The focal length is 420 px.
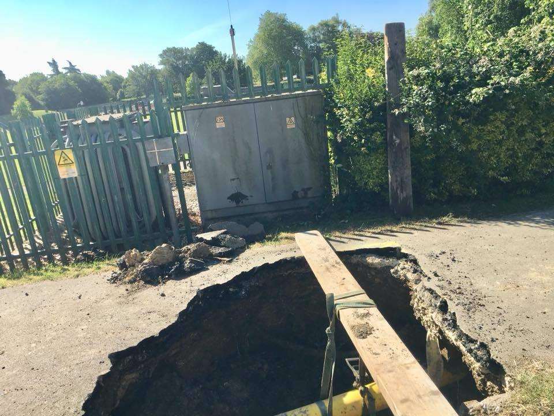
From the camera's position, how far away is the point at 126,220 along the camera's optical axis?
25.1 ft

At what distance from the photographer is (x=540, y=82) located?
6848 millimetres

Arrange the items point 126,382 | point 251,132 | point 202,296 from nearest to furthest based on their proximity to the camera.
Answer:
point 126,382 → point 202,296 → point 251,132

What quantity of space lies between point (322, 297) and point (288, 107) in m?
4.37

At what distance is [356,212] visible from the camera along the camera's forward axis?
803 cm

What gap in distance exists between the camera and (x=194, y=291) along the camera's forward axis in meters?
5.41

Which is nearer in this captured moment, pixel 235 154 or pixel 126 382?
pixel 126 382

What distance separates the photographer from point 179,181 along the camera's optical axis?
283 inches

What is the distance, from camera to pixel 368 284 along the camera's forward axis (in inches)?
178

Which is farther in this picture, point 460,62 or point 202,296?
point 460,62

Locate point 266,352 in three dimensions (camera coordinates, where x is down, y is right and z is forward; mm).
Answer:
(1543, -108, 4488)

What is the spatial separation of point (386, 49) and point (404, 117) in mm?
1142

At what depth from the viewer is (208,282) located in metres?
5.62

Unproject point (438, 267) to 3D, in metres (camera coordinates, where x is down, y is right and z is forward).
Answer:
(0.75, 2.06, 5.32)

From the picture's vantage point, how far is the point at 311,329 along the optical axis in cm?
469

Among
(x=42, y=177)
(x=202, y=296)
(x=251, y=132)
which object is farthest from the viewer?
(x=251, y=132)

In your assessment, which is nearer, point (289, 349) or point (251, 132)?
point (289, 349)

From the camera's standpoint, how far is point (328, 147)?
8.27 metres

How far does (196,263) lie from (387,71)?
4.41 metres

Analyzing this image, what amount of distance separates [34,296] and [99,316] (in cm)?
154

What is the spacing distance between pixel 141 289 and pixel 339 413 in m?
3.59

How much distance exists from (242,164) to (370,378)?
5487mm

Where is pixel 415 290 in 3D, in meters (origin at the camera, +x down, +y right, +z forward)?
(0.80, 1.35, 4.06)
